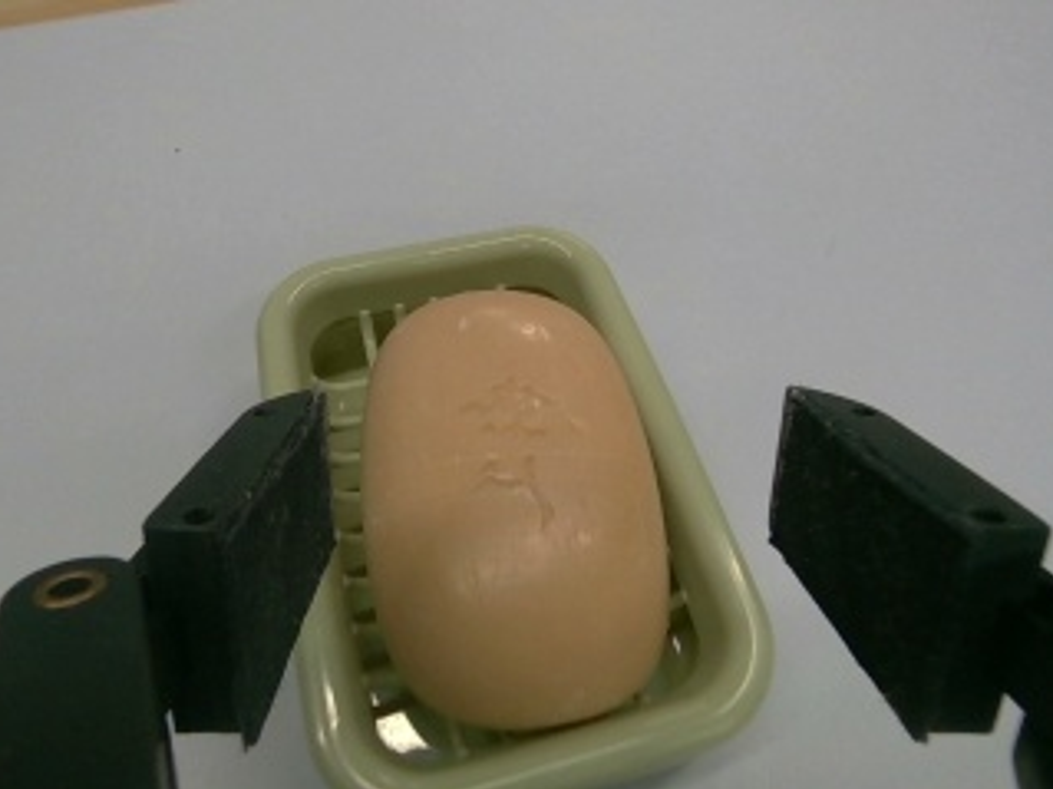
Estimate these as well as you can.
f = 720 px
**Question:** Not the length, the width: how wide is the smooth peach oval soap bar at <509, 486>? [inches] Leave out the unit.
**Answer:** 2.1

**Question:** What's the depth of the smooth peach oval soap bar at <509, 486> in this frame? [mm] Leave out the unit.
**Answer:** 125

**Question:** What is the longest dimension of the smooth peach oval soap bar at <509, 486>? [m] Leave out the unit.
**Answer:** 0.085

